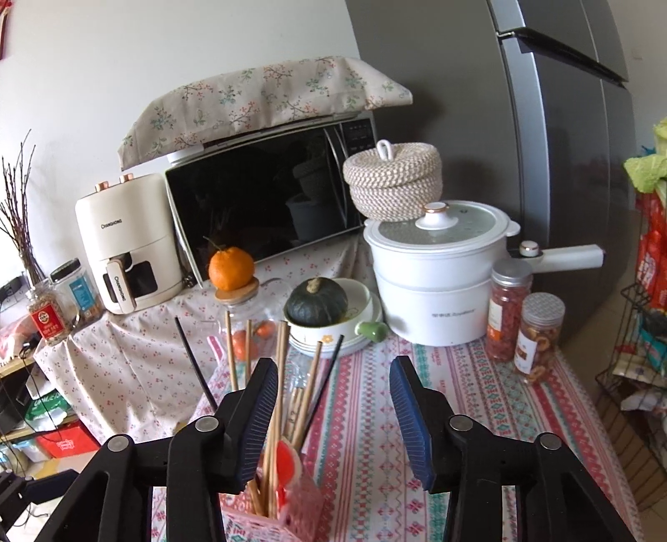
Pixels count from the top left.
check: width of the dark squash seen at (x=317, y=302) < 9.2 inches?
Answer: Yes.
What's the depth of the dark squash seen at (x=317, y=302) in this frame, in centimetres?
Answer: 49 centimetres.
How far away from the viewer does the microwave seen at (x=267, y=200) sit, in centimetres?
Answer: 61 centimetres.
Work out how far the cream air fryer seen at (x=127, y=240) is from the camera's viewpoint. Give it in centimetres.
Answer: 55 centimetres.
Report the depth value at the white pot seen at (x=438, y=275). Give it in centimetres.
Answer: 40 centimetres.
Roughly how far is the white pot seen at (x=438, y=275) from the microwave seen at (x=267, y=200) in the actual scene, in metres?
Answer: 0.38 metres.
